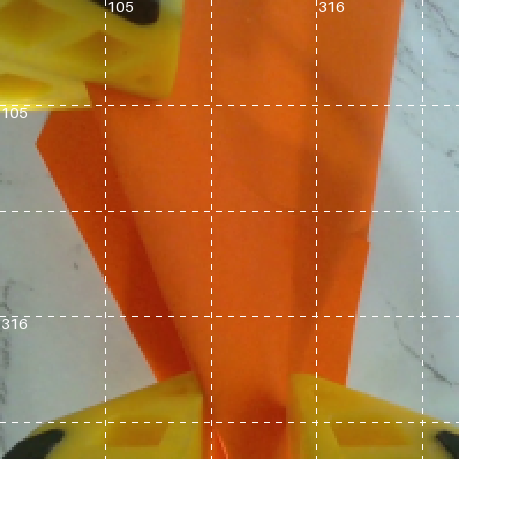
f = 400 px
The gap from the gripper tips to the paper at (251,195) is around 2.0 inches.
